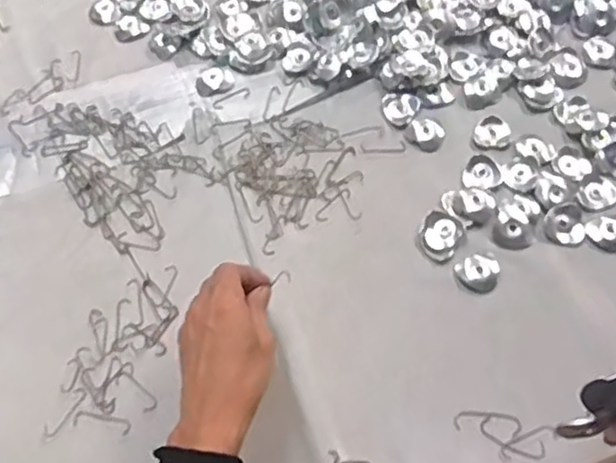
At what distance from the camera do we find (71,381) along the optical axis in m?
0.564

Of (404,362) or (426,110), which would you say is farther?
(426,110)

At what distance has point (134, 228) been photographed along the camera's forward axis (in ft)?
2.051

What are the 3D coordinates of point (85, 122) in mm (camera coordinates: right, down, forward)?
(-217, -107, 685)

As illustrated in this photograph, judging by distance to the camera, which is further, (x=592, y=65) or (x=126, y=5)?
(x=126, y=5)

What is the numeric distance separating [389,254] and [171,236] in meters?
0.196

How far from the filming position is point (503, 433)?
50.5cm

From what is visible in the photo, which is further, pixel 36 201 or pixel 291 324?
pixel 36 201

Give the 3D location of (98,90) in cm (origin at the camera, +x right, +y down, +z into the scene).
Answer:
(-21.1, -14.4, 70.6)

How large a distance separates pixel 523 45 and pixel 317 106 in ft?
0.716

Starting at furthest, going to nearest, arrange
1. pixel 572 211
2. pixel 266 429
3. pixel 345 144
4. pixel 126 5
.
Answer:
pixel 126 5 → pixel 345 144 → pixel 572 211 → pixel 266 429

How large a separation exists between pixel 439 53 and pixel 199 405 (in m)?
0.426

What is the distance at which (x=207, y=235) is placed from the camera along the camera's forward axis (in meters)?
0.613

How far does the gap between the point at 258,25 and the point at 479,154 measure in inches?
10.79

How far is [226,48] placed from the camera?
0.709 m

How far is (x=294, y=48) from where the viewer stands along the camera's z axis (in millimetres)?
697

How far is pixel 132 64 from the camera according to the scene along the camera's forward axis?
0.719 metres

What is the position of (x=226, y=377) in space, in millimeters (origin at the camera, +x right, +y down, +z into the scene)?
(-51, 94, 439)

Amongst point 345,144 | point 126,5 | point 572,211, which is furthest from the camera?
point 126,5

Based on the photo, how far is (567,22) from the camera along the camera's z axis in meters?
0.680

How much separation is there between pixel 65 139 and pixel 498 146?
1.375 ft

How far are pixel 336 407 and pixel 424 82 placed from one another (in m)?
0.324

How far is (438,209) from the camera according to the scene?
597mm
